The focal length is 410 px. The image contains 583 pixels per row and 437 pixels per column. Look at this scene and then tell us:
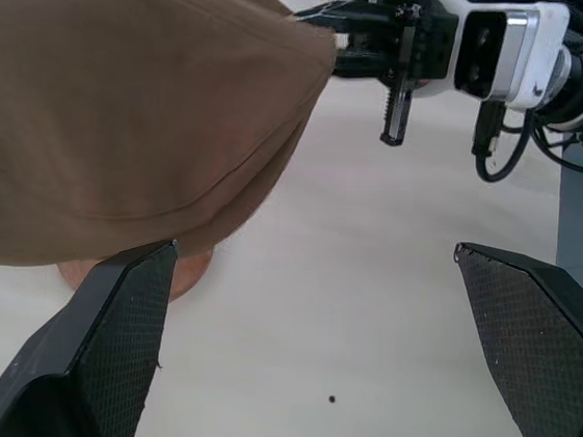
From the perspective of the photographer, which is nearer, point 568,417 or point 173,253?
point 568,417

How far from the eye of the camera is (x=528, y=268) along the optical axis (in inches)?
3.05

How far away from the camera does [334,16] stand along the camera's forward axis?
0.23 meters

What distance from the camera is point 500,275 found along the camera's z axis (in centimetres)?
8.6

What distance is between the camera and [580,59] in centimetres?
28.7

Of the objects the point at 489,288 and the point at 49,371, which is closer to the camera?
the point at 49,371

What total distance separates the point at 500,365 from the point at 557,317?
0.02 m

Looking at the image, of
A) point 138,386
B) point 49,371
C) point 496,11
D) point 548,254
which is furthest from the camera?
point 548,254

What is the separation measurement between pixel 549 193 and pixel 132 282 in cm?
50.4

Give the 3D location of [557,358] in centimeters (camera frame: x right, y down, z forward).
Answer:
(4.4, 2.3, 6.8)

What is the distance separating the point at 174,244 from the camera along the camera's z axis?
0.10 m

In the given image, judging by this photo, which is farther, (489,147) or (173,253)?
(489,147)

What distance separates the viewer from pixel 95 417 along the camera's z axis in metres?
0.06

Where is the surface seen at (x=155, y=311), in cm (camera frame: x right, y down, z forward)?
(-2.9, 2.0, 8.8)

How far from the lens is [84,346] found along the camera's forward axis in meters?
0.06

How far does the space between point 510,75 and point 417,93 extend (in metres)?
0.07

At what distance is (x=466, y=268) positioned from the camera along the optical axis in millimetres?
105

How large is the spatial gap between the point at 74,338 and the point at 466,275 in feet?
0.29

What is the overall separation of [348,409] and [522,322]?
26.2cm

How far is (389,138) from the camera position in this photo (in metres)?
0.26

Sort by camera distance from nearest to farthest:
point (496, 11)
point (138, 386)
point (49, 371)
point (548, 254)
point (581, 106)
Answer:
point (49, 371) → point (138, 386) → point (496, 11) → point (581, 106) → point (548, 254)

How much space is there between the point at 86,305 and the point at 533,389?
0.261ft

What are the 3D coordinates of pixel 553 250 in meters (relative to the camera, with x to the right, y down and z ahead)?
(0.265, 0.033, 0.419)
